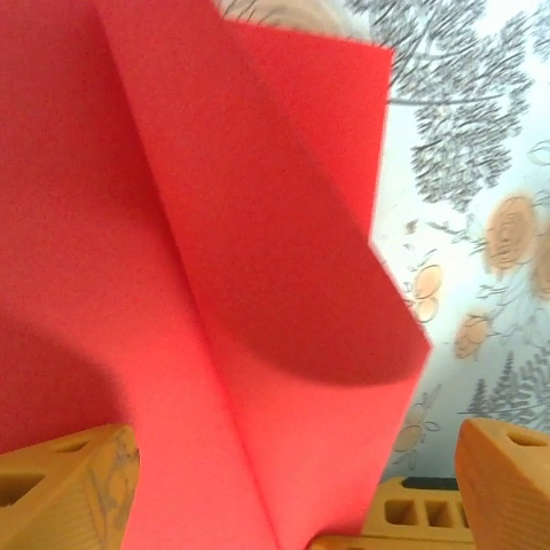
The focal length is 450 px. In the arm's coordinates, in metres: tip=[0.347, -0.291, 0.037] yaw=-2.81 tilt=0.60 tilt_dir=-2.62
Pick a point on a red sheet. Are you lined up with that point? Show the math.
Red sheet: at (65, 327)
Where the gripper would land, going straight down: (252, 400)
Offset right in the image ~ -0.036 m
Offset up in the image ~ 0.028 m
Image right, in the arm's axes = (cos(yaw), sin(yaw)) = (cos(-2.81), sin(-2.81)) = (-0.946, -0.326)
Image up, in the arm's axes = (-sin(yaw), cos(yaw)) = (0.326, -0.946)
Move = offset right * image right + offset up * image up = -0.036 * (-0.946, -0.326) + 0.028 * (0.326, -0.946) = (0.043, -0.015) m
New position = tip + move = (0.347, -0.291) + (0.043, -0.015) = (0.390, -0.306) m
Length of the move = sqrt(0.043**2 + (-0.015)**2) = 0.046 m
Lined up (within 0.02 m)? 0.046 >= 0.02, so no
